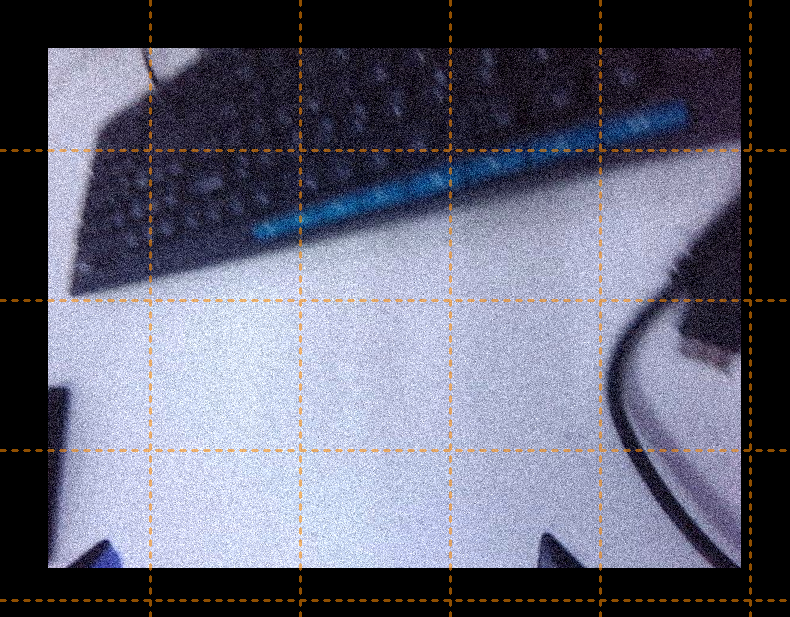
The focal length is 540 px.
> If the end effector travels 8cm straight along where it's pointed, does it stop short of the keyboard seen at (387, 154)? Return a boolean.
True
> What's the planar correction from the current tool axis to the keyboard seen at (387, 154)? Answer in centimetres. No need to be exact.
Right: 1cm; up: 3cm
